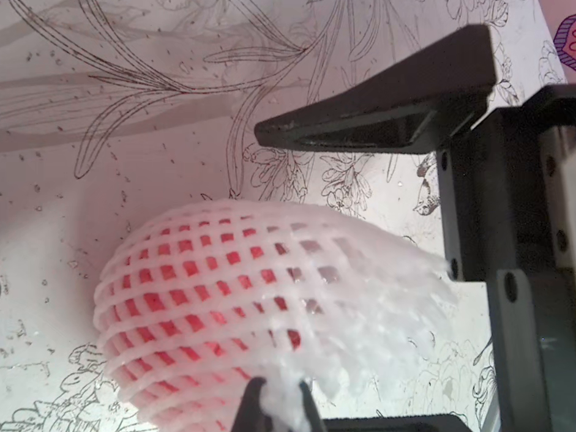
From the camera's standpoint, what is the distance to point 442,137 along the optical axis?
15.9 centimetres

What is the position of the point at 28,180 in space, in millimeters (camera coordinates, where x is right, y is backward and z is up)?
(-101, -158, 14)

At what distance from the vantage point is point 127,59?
180mm

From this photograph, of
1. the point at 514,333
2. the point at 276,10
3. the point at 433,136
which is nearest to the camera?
the point at 514,333

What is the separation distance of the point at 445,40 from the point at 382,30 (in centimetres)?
18.7

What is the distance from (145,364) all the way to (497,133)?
0.426 feet

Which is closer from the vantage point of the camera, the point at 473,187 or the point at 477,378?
the point at 473,187

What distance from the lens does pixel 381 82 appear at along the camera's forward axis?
0.424 feet

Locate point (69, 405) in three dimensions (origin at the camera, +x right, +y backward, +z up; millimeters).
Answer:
(-85, -167, -68)

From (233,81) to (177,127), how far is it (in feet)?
0.136

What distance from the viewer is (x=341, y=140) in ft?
0.526

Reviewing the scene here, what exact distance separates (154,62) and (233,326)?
0.428 ft

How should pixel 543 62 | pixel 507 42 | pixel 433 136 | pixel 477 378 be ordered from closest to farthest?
1. pixel 433 136
2. pixel 477 378
3. pixel 507 42
4. pixel 543 62

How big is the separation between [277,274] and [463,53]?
0.082 m

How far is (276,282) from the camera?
0.380 ft

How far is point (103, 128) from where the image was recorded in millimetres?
174

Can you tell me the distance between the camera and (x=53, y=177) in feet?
0.534

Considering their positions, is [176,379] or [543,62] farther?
[543,62]

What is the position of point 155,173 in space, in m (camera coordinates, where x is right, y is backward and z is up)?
(-0.061, -0.188, 0.019)

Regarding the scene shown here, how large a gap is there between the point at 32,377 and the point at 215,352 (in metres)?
0.090

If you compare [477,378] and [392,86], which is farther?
[477,378]

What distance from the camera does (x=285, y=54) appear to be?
235 millimetres

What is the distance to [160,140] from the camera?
0.189m
